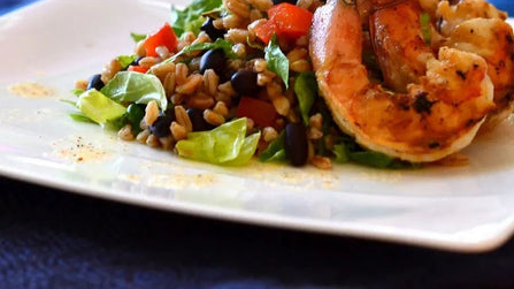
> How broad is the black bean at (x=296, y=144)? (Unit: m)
0.007 m
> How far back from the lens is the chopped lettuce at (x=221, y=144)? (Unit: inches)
The depth is 22.1 in.
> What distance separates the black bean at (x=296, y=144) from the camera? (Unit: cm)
The camera is 55.5 cm from the black bean at (x=296, y=144).
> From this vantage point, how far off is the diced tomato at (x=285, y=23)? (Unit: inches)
Around 23.5 in.
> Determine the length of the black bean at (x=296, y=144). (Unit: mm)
It measures roughly 13 mm.
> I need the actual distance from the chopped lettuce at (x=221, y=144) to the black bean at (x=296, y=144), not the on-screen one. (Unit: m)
roughly 0.023 m
